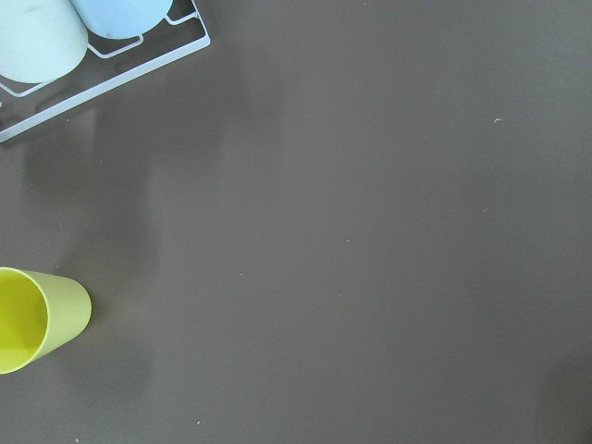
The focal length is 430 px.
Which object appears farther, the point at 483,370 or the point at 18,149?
the point at 18,149

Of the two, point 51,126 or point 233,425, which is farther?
point 51,126

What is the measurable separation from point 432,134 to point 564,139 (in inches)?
4.74

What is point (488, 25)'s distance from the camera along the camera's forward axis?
405 mm

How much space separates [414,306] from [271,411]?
0.157 metres

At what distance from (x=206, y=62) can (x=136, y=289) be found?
225 mm

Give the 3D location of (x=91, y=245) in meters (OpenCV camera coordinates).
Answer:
(-0.191, 0.020, 0.400)

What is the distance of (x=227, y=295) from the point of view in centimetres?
39.1

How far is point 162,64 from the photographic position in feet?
1.350

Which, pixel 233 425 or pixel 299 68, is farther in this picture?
pixel 299 68

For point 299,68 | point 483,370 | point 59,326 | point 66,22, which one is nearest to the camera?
point 66,22

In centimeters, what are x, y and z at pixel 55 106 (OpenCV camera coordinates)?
(-22.9, -11.1, 40.7)

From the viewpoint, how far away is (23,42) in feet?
0.966

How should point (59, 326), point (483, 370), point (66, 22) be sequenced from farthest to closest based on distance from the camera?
1. point (483, 370)
2. point (59, 326)
3. point (66, 22)

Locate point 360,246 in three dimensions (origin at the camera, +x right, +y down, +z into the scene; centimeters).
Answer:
(5.8, 2.1, 39.0)

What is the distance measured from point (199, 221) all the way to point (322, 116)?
15.1cm

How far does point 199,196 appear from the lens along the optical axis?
1.313 ft

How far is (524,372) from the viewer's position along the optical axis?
37.5cm

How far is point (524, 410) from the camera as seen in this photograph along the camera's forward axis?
1.220 feet

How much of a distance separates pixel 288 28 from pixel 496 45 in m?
0.197

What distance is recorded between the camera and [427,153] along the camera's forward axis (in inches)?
15.59

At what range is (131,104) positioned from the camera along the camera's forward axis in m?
0.411

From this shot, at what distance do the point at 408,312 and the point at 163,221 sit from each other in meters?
0.238
